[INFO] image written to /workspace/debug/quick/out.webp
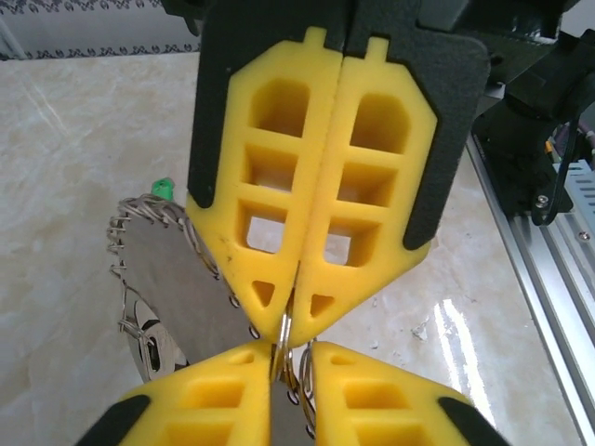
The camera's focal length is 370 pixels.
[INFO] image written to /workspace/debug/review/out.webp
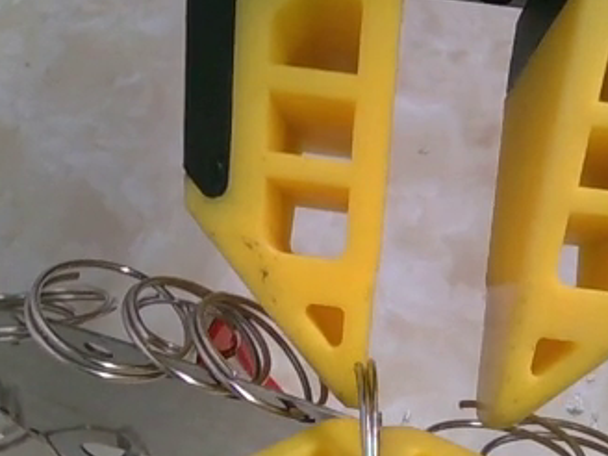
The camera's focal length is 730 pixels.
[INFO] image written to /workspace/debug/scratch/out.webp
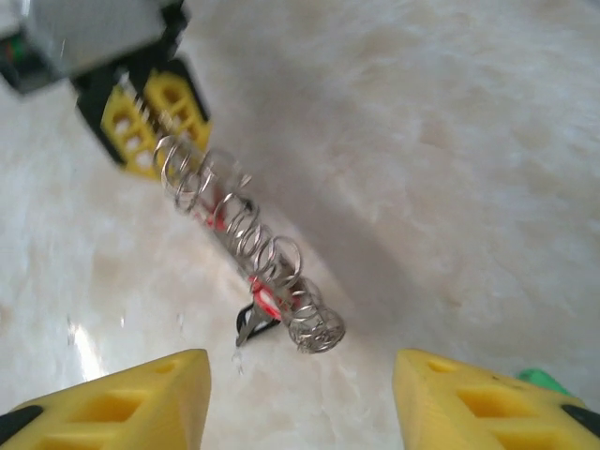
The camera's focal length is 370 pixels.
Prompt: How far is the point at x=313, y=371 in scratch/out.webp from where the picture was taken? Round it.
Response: around 24 cm

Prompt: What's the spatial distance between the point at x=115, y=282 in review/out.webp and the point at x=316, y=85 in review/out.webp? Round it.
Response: around 27 cm

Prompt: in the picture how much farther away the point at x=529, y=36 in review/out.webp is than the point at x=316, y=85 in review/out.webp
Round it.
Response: around 3 cm

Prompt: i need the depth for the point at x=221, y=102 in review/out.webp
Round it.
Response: around 9 cm

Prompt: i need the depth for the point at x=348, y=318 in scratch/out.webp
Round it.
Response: around 26 cm

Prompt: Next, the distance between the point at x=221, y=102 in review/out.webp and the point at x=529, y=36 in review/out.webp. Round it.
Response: around 6 cm

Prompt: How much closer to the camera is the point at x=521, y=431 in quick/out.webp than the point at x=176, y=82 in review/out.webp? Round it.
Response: 15 cm

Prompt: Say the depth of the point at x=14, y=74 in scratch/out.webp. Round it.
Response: around 16 cm

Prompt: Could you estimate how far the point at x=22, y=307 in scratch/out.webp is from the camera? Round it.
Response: around 28 cm

